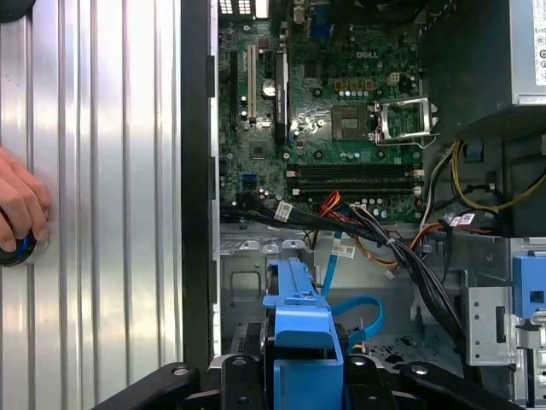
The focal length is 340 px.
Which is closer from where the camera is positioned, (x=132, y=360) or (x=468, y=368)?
(x=468, y=368)

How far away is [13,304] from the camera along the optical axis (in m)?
0.42

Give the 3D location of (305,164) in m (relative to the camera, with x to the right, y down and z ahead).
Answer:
(0.042, -0.053, 0.406)

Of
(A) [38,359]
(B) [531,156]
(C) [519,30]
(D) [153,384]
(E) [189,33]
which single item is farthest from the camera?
(A) [38,359]

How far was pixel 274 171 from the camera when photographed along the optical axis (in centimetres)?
40.6

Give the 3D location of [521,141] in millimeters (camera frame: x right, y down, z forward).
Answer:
(300, -81, 401)

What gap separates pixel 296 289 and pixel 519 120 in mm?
293

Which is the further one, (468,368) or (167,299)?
(167,299)

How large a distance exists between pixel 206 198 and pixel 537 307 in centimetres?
26.1

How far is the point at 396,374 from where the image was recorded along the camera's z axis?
113 millimetres

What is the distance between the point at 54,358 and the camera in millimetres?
417

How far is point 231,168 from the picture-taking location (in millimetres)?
404

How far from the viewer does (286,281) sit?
6.75 inches

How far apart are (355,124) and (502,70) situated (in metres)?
0.16

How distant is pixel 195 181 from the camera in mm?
246

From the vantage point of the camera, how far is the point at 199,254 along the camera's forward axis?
245 millimetres

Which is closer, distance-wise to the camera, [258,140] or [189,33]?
[189,33]

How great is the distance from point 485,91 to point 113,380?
0.52 meters

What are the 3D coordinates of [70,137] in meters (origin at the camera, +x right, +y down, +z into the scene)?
(-0.251, -0.088, 0.419)

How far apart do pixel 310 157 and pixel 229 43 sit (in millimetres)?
170

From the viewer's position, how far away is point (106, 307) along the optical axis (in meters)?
0.42

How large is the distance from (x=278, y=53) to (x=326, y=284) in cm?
24.4

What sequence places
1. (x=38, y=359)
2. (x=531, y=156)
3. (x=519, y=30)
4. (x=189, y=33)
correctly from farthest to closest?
(x=38, y=359) > (x=531, y=156) > (x=519, y=30) > (x=189, y=33)
